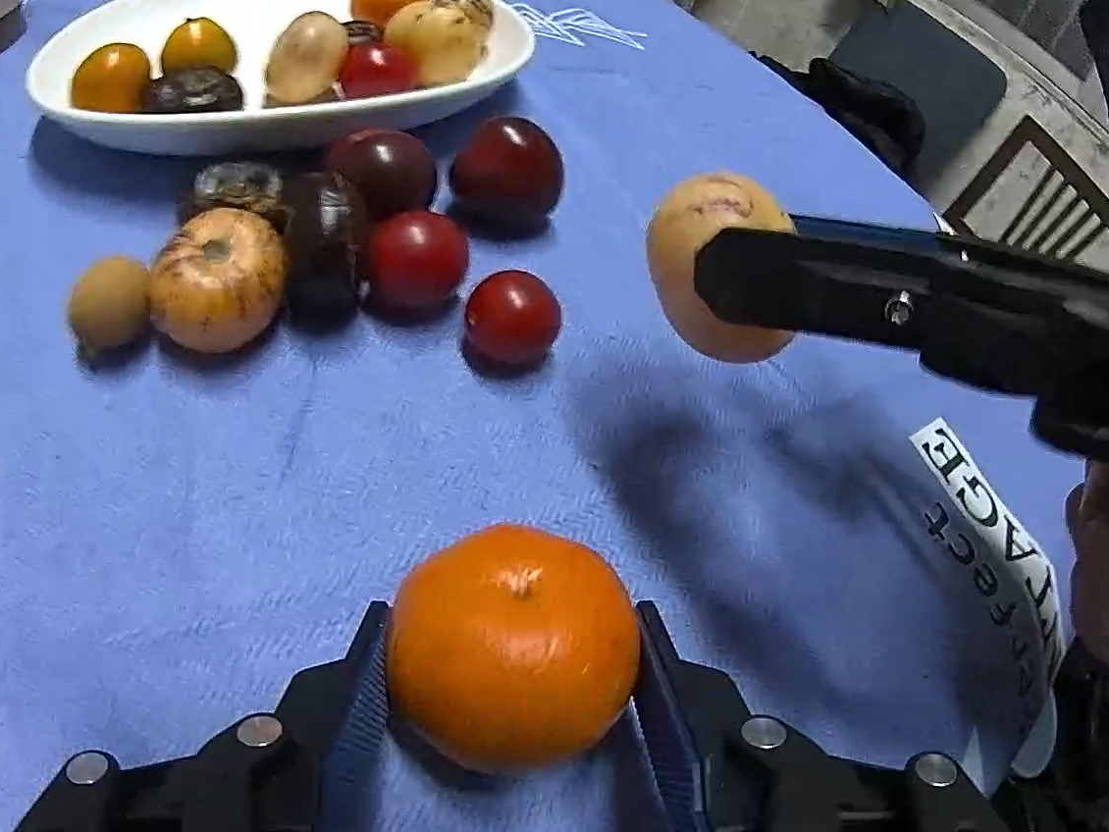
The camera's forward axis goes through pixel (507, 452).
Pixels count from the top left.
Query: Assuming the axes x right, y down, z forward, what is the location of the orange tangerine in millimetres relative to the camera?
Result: (0, 28, 92)
